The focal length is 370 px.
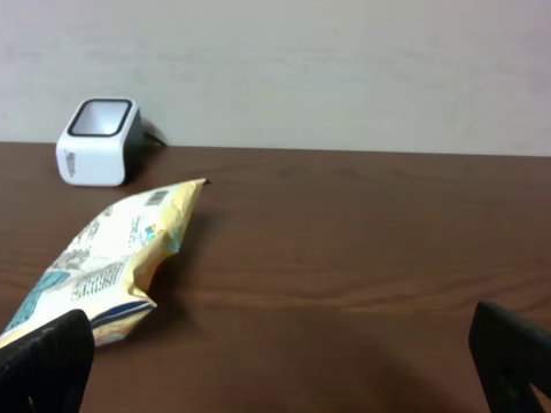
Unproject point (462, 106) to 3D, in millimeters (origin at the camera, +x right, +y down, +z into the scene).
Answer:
(284, -153, 565)

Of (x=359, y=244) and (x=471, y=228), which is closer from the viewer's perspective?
(x=359, y=244)

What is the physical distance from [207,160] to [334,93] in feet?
0.714

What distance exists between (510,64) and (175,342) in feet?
1.880

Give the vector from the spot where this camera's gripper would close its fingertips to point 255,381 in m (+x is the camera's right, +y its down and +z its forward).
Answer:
(-0.013, 0.089, 0.166)

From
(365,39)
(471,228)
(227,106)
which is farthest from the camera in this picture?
(227,106)

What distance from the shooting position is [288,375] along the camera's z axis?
266 millimetres

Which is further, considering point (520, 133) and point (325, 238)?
point (520, 133)

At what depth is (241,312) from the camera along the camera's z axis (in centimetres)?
31.5

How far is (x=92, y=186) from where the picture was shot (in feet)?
1.617

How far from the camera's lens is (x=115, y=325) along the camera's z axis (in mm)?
242

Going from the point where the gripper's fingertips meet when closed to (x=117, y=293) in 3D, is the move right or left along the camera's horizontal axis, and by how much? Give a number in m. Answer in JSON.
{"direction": "left", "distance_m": 0.105}

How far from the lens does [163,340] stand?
0.290 meters

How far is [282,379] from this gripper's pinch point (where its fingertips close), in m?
0.190

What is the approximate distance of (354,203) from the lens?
46.7 cm

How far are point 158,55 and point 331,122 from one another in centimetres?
27.6

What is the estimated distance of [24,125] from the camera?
23.70 inches

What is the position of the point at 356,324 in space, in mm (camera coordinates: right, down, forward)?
(67, 97, 307)

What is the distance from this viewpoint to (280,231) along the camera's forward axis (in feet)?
1.365

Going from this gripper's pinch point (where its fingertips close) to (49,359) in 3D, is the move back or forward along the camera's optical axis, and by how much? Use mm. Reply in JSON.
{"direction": "back", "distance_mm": 18}

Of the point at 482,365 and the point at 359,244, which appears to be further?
the point at 359,244

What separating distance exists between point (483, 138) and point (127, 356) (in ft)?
1.915

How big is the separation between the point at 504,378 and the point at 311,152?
20.96 inches

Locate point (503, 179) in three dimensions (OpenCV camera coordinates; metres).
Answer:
(0.327, -0.039, 0.533)

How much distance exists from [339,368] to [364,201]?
0.246 metres

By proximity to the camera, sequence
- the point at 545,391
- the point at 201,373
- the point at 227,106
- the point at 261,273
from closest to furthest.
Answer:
the point at 545,391
the point at 201,373
the point at 261,273
the point at 227,106

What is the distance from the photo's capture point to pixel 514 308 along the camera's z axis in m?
0.324
